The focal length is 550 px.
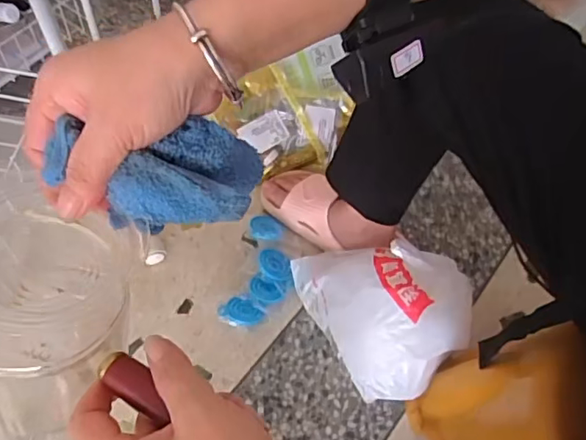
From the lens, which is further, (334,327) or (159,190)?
(334,327)

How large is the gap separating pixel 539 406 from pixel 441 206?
44.5cm

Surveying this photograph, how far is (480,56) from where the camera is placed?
479mm

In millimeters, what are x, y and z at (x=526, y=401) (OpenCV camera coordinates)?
(233, 181, 551)

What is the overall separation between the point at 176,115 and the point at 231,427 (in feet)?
0.506

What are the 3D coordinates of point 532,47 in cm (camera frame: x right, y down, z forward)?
(20.7, -14.9, 47.6)

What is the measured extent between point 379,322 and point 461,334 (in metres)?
0.115

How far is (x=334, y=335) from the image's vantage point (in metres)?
0.716

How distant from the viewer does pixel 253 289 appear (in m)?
0.787

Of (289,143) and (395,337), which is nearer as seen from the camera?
(395,337)

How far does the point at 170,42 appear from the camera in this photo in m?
0.263

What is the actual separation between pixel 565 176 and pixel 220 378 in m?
0.495

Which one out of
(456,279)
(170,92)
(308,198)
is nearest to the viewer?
(170,92)

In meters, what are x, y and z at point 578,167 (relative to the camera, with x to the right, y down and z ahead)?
(0.258, -0.048, 0.498)

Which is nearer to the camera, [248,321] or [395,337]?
[395,337]

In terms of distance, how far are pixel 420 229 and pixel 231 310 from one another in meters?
0.332

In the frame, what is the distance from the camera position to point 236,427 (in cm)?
25.6

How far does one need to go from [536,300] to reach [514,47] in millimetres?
494

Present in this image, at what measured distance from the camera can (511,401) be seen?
578 millimetres

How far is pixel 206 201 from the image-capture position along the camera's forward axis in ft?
0.960

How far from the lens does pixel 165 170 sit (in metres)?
0.284

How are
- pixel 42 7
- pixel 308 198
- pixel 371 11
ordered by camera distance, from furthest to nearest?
1. pixel 308 198
2. pixel 42 7
3. pixel 371 11

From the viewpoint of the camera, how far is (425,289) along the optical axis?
26.84 inches
